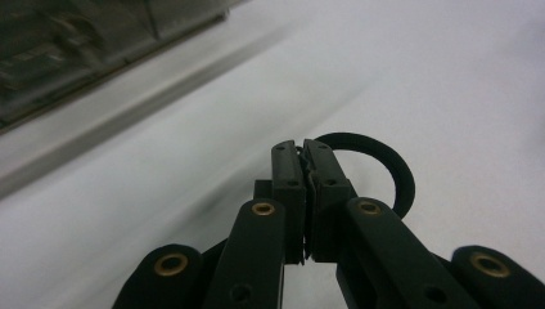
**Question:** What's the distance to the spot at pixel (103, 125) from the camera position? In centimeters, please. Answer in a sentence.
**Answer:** The spot at pixel (103, 125) appears at a camera distance of 16.0 cm.

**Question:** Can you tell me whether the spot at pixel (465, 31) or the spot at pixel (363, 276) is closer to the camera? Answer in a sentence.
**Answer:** Between the spot at pixel (465, 31) and the spot at pixel (363, 276), the one that comes first in depth is the spot at pixel (363, 276).

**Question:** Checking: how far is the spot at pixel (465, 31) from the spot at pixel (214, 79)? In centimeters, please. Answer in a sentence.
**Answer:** The vector from the spot at pixel (465, 31) to the spot at pixel (214, 79) has a length of 21.3 cm.

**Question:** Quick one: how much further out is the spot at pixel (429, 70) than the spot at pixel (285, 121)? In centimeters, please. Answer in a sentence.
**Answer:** Relative to the camera, the spot at pixel (429, 70) is deeper than the spot at pixel (285, 121) by 3.4 cm.

